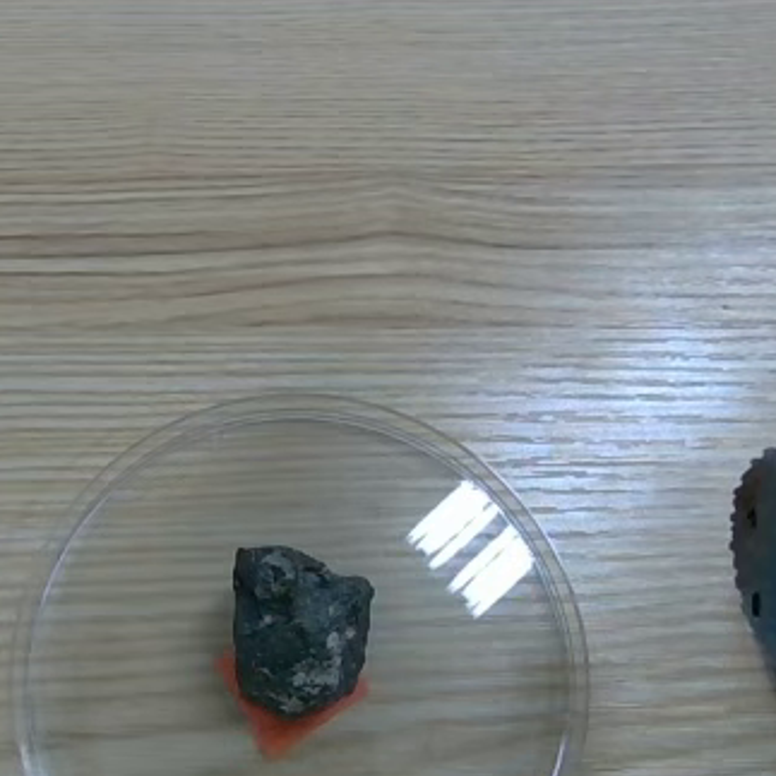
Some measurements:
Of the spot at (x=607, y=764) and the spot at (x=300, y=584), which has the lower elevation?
The spot at (x=607, y=764).
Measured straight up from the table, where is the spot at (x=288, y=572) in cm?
2.2 centimetres.
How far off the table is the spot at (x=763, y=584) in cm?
6.4 centimetres.
